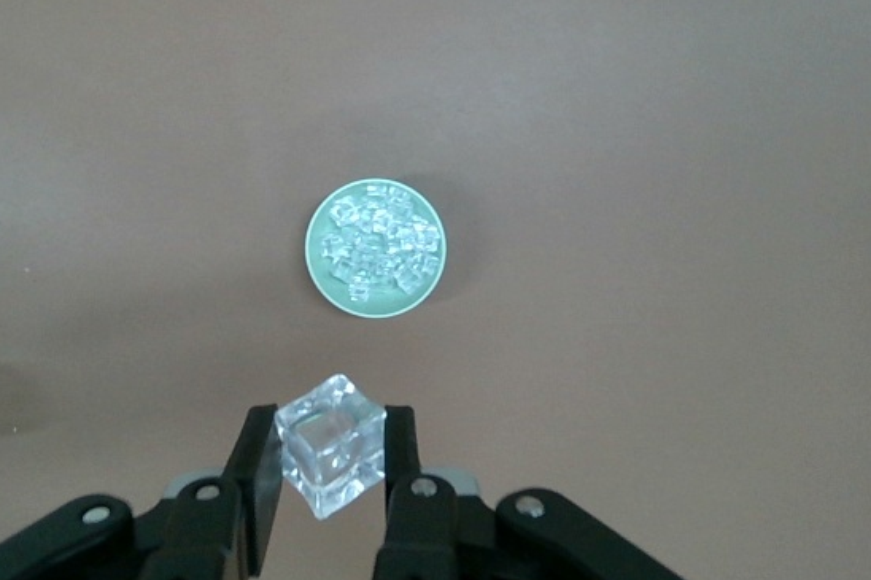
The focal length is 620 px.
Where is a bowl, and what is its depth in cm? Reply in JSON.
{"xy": [375, 248], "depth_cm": 61.3}
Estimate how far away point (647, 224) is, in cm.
62.8
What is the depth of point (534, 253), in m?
0.636
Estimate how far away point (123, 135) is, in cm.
64.7
